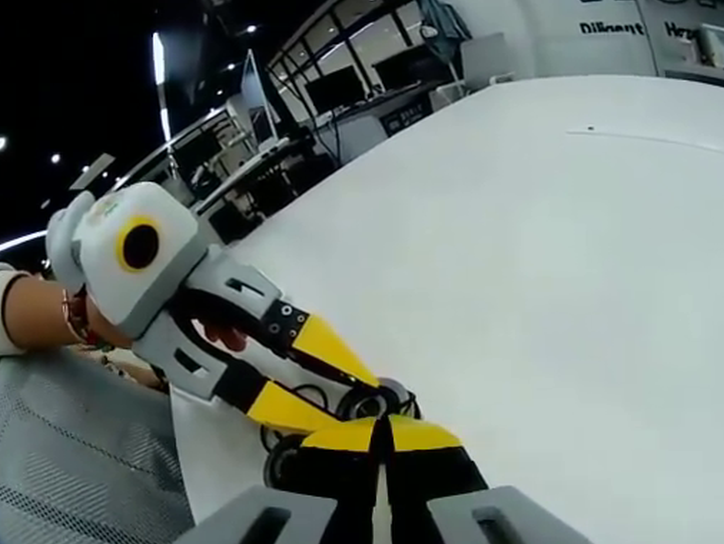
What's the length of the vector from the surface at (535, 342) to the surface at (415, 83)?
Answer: 250.1 centimetres.
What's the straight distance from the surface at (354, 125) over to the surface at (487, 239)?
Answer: 212.8 centimetres.
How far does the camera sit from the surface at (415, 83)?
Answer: 207.6 centimetres.
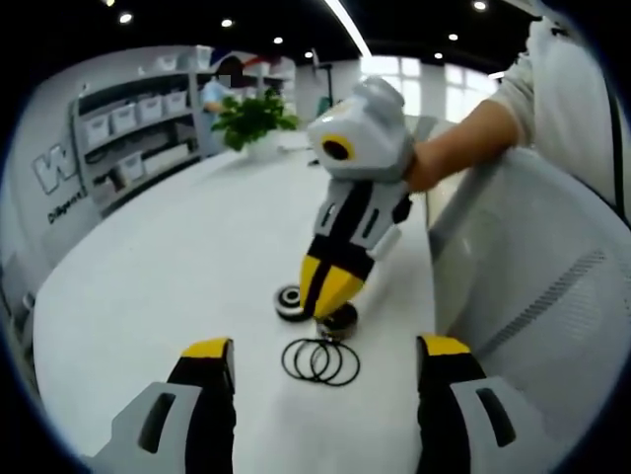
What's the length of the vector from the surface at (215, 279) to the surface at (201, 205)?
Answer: 31.5 centimetres.
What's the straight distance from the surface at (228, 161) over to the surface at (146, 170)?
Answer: 161.4 centimetres.
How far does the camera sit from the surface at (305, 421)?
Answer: 12.2 centimetres.
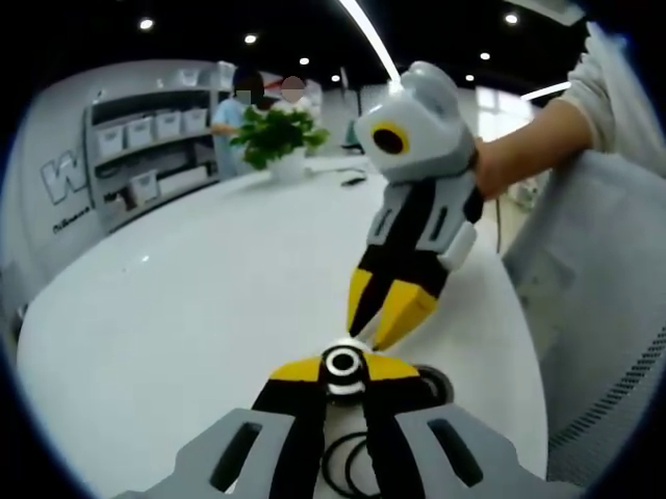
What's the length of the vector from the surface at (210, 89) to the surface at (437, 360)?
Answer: 272.9 centimetres.
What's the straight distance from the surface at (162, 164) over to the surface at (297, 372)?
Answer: 278.0 centimetres.
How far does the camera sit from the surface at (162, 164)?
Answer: 175.1 centimetres.
